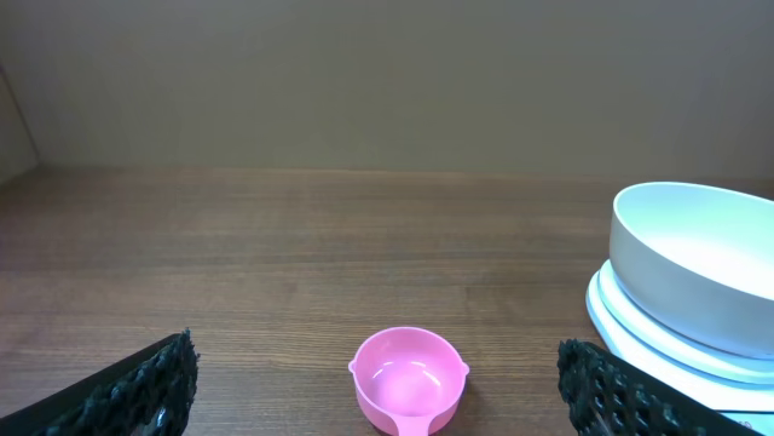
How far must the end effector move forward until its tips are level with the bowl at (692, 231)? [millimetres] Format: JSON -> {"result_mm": 245}
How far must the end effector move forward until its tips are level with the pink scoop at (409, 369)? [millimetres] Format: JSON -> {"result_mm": 141}
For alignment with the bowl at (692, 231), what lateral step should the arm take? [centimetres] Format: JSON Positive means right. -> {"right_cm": 28.0}
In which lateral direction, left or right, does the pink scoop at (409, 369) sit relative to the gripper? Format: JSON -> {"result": "right"}
